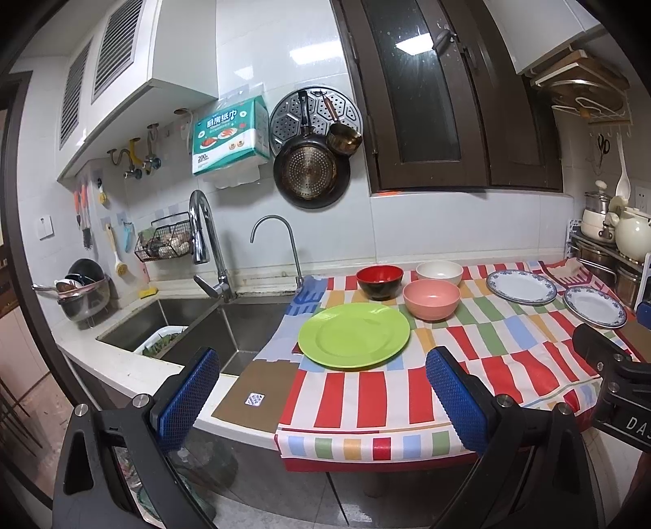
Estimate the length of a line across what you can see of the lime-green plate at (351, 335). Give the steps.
Actual span: about 21.4 cm
Edge pixels: (298, 341), (409, 330)
Apparent span = sqrt((409 - 298)^2 + (341 - 330)^2) = 112 px
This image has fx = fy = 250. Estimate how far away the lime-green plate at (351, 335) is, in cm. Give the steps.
Distance = focal length * actual span / apparent span = 250 * 21.4 / 112 = 47.8 cm
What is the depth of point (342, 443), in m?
0.26
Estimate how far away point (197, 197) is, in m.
0.56
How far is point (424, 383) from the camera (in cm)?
33.3
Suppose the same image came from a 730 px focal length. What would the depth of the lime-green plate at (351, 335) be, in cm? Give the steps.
Distance = focal length * actual span / apparent span = 730 * 21.4 / 112 = 139.5 cm
